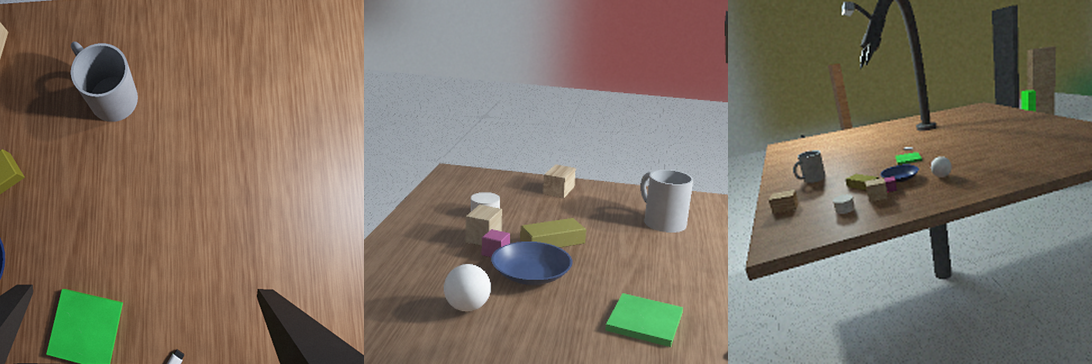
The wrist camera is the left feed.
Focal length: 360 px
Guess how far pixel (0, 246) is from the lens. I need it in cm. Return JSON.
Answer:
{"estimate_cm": 43.8}
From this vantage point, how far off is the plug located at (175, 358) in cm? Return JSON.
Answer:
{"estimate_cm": 42.1}
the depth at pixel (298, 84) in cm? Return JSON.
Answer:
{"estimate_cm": 49.5}
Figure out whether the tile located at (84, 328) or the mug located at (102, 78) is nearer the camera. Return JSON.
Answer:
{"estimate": "tile"}
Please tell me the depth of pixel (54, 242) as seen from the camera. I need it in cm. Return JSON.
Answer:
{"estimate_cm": 46.0}
